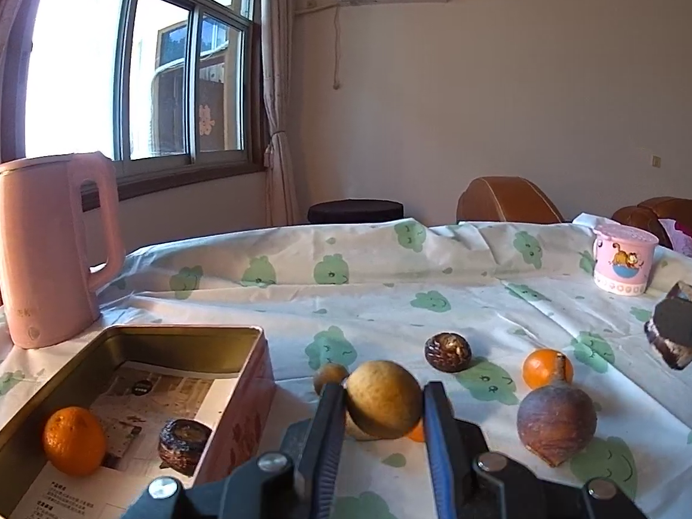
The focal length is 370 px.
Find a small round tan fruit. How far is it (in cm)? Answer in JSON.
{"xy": [385, 402], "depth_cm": 10.8}
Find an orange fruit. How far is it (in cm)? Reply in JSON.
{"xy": [541, 362], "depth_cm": 24.4}
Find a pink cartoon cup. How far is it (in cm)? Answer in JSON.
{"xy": [621, 249], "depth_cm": 41.6}
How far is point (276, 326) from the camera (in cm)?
34.1
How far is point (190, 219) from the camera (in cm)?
156.6
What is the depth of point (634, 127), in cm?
205.8
